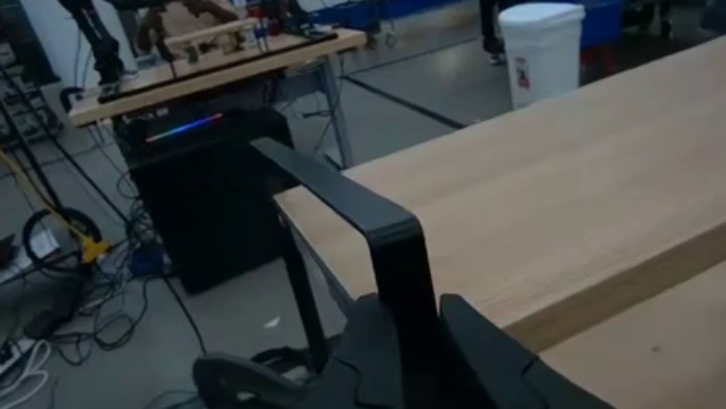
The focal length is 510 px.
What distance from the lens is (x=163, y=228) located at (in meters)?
1.873

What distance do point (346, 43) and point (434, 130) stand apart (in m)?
1.589

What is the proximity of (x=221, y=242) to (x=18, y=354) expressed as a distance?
896mm

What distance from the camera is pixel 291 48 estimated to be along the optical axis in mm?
1697

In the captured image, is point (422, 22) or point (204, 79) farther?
point (422, 22)

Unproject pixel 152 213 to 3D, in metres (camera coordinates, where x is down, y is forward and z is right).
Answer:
(0.036, 1.839, -0.745)

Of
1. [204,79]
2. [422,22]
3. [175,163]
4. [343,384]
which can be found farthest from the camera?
[422,22]

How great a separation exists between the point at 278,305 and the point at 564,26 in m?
1.433

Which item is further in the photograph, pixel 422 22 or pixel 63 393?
pixel 422 22

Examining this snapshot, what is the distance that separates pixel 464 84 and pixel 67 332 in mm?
3026

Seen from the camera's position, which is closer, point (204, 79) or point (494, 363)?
point (494, 363)

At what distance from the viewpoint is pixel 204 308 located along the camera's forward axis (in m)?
2.040

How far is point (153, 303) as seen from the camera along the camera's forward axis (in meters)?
2.130

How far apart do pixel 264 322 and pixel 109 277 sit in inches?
33.73

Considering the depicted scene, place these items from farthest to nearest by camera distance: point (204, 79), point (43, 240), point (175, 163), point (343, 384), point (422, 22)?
point (422, 22) → point (43, 240) → point (175, 163) → point (204, 79) → point (343, 384)

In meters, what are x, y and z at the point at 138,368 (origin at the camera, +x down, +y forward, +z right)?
(0.575, 1.778, -0.785)

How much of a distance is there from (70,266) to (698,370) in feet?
7.958

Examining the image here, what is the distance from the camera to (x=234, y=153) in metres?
1.926

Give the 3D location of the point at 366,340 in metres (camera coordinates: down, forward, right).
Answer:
(0.022, 0.081, 0.001)

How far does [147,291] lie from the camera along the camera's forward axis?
2242 millimetres

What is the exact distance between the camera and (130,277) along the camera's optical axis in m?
2.309

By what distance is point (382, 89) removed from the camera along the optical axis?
4.282 metres

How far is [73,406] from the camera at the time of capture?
1.673 meters
